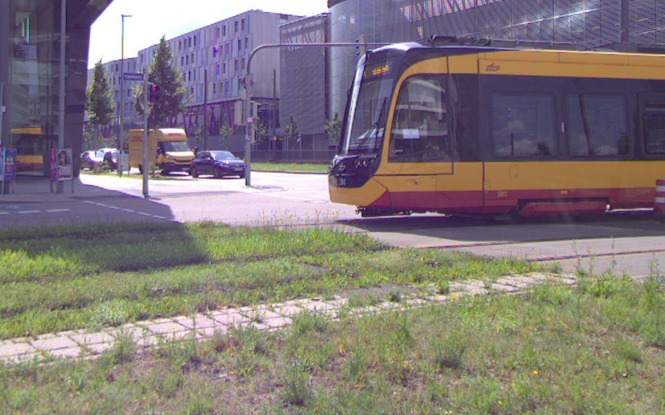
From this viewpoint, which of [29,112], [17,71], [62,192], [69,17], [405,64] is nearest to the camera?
[405,64]

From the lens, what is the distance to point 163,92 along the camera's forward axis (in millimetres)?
33269

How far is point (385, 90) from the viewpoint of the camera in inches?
560

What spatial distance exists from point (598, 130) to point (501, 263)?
328 inches

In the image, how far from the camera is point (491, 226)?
40.7ft

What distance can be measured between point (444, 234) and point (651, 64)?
23.1 feet

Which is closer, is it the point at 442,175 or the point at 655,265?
the point at 655,265

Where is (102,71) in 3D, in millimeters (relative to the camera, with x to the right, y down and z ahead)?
(-14218, -8042, 40656)

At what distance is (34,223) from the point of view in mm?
10969

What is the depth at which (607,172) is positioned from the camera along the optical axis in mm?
14810

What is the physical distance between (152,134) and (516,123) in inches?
1243

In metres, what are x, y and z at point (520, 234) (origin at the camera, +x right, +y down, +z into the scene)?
(2.90, 0.37, 11.61)

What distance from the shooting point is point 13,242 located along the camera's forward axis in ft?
28.1

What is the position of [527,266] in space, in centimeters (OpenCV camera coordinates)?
(213, 61, 833)

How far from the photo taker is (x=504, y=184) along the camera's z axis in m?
13.9

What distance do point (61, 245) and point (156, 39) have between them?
2684 centimetres

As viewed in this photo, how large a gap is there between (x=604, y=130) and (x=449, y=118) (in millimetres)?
4094

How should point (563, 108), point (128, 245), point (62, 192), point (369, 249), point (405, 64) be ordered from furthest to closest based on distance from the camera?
point (62, 192)
point (563, 108)
point (405, 64)
point (369, 249)
point (128, 245)

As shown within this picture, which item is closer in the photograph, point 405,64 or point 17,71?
point 405,64

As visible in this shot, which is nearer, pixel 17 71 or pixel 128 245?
pixel 128 245

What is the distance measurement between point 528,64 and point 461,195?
9.34 feet

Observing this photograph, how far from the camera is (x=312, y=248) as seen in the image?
29.9 feet

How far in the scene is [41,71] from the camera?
30049 mm
